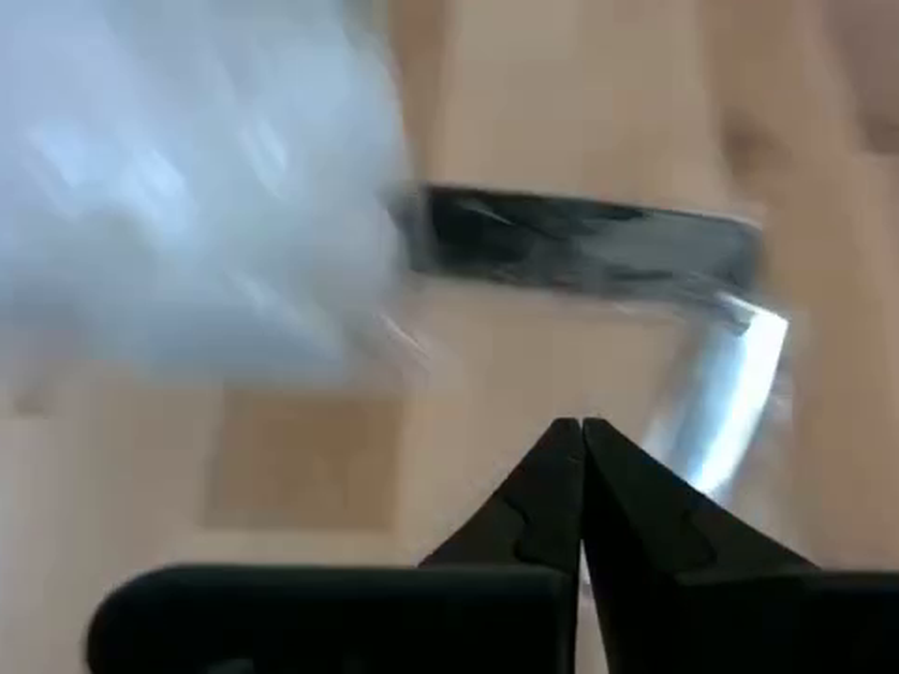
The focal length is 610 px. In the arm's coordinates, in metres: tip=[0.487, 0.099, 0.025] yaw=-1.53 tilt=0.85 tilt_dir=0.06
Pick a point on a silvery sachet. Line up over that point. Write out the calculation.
Silvery sachet: pixel (720, 405)
Where the gripper would land: (574, 492)
Gap right in the image ≈ 0.037 m
Gap up in the image ≈ 0.021 m
Image right, in the arm's axes = (cos(yaw), sin(yaw)) = (cos(-1.53), sin(-1.53)) = (0.041, -0.999)
Image up, in the arm's axes = (-sin(yaw), cos(yaw)) = (0.999, 0.041)
Move = gap right * image right + gap up * image up = 0.037 * (0.041, -0.999) + 0.021 * (0.999, 0.041) = (0.022, -0.036) m
Target = tip + move = (0.487, 0.099) + (0.022, -0.036) = (0.509, 0.063) m
Length of the move = sqrt(0.022^2 + (-0.036)^2) = 0.042 m
Lined up already (within 0.02 m)? 0.042 >= 0.02, so no
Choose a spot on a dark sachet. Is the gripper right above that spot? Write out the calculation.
Dark sachet: pixel (577, 236)
Where the gripper would land: (574, 492)
Gap right in the image ≈ 0.004 m
Gap up in the image ≈ 0.071 m
Image right, in the arm's axes = (cos(yaw), sin(yaw)) = (cos(-1.53), sin(-1.53)) = (0.041, -0.999)
Image up, in the arm's axes = (-sin(yaw), cos(yaw)) = (0.999, 0.041)
Move = gap right * image right + gap up * image up = 0.004 * (0.041, -0.999) + 0.071 * (0.999, 0.041) = (0.071, -0.001) m
Target = tip + move = (0.487, 0.099) + (0.071, -0.001) = (0.558, 0.098) m
Length of the move = sqrt(0.071^2 + (-0.001)^2) = 0.071 m
Lined up (within 0.02 m)? 0.071 >= 0.02, so no
